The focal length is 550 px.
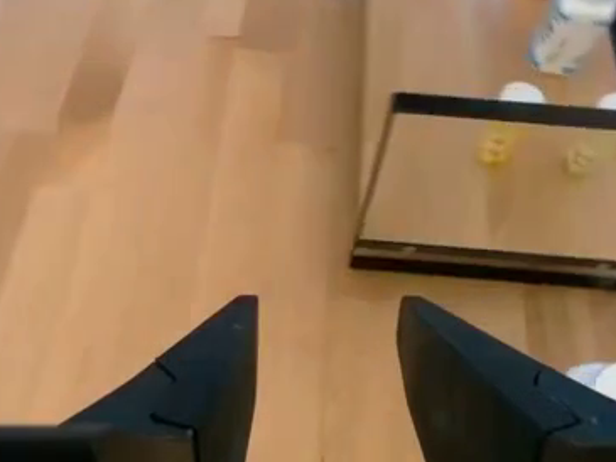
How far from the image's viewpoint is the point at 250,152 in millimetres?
448

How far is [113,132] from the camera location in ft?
1.476

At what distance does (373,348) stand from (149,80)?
0.300 meters

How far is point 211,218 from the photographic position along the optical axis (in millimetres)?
418

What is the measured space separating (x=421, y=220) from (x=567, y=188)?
4.32 inches

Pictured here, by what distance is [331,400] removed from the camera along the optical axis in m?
0.359

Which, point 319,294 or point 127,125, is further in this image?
point 127,125

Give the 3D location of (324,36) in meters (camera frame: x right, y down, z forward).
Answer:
(0.015, -0.183, 0.514)

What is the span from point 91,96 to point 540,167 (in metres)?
0.368

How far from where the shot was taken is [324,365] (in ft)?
1.215

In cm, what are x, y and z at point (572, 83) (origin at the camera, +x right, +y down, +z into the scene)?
(20.7, -11.6, 44.0)

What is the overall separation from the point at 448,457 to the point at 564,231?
33.2cm

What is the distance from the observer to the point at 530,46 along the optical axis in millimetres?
440

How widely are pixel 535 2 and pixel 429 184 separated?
0.726 feet

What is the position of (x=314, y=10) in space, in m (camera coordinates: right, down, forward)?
(0.006, -0.213, 0.530)

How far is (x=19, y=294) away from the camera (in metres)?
0.381

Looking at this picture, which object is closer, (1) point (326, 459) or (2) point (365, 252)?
(1) point (326, 459)

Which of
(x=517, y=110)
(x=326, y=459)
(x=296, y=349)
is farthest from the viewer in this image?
(x=296, y=349)

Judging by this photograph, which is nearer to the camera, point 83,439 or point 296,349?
point 83,439

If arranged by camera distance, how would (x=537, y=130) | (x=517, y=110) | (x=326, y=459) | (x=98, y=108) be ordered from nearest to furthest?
(x=517, y=110), (x=326, y=459), (x=537, y=130), (x=98, y=108)

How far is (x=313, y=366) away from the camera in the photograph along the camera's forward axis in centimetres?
36.9

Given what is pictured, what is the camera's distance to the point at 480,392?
0.241 ft

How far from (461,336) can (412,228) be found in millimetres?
289
